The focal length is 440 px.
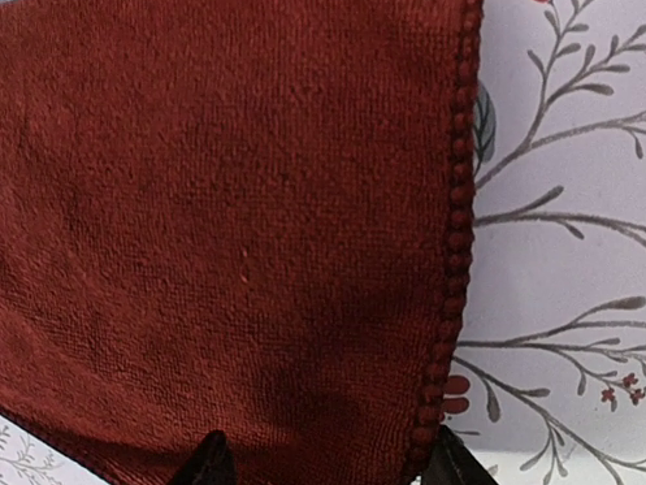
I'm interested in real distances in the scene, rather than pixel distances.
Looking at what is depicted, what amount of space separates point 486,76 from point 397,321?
0.055 metres

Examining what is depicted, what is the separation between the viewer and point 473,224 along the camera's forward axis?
0.090 m

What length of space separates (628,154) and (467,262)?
44 millimetres

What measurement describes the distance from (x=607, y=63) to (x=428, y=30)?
4.1cm

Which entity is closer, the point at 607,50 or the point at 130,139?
the point at 607,50

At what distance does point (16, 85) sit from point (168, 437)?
0.370 feet

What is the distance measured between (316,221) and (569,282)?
57 mm

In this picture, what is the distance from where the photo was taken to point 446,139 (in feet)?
0.272

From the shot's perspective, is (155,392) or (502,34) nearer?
(502,34)

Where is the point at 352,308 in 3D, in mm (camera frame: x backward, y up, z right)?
(-93, -14, 6)

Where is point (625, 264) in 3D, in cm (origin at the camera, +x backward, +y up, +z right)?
(-8.3, -0.6, 6.7)

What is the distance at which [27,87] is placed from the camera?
10.3 centimetres

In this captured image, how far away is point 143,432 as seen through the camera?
0.116 m

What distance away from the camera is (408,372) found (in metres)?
0.091

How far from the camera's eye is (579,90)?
7.9 cm

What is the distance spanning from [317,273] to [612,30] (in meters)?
0.085

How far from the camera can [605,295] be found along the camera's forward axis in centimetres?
8.5

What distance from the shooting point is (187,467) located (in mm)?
76

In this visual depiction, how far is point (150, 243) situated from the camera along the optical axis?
102 millimetres

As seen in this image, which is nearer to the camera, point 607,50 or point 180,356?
point 607,50

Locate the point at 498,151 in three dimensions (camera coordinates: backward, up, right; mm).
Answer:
(-86, 19, 37)
